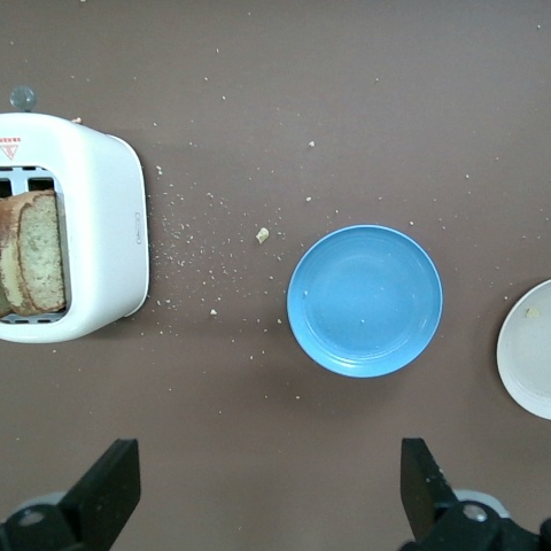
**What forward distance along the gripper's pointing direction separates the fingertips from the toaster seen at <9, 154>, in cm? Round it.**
26 centimetres

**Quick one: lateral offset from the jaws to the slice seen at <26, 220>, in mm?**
219 millimetres left

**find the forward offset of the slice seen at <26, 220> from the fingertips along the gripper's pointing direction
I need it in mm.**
214 millimetres

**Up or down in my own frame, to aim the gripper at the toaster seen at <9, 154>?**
up

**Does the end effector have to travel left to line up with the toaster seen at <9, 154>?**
yes

